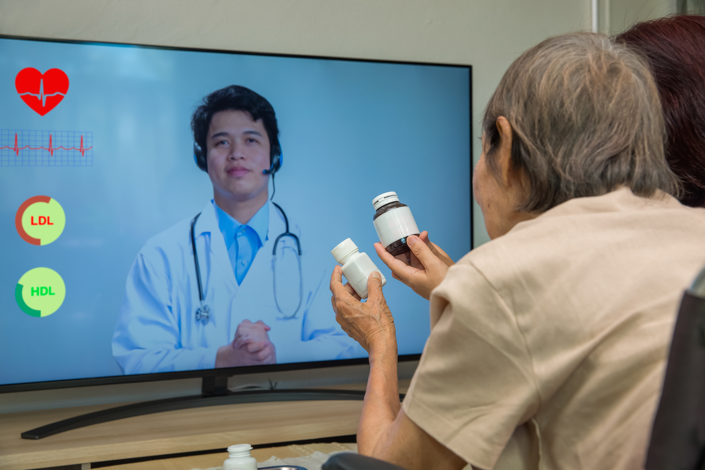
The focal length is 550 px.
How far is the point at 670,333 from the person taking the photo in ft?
1.74

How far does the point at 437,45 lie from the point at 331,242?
89 cm

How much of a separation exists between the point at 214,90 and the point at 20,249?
2.40 feet

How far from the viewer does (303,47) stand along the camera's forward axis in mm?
1928

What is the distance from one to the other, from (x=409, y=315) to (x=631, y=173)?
1.30 metres

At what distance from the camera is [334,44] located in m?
1.96

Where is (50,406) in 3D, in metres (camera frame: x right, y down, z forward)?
(-0.93, 0.53, 1.69)

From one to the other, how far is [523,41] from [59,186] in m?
1.80

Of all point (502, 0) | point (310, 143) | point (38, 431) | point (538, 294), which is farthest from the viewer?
point (502, 0)

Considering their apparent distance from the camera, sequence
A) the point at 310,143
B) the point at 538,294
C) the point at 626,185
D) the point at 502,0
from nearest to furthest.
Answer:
1. the point at 538,294
2. the point at 626,185
3. the point at 310,143
4. the point at 502,0

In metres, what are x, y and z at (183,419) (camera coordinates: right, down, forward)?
(-0.49, 0.54, 1.60)

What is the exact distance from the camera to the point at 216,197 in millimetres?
1727

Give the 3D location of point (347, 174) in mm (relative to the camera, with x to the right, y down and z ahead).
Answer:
(-18, -202, 1839)

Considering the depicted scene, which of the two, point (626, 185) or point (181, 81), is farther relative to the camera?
point (181, 81)

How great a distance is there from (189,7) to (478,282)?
63.9 inches

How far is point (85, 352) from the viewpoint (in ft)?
5.24

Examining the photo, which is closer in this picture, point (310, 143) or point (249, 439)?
point (249, 439)

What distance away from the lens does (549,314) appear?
55cm

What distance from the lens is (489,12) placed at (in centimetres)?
217

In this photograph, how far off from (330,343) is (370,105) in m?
0.82

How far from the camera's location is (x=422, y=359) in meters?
0.63

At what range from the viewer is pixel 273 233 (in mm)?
1771

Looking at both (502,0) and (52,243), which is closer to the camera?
(52,243)
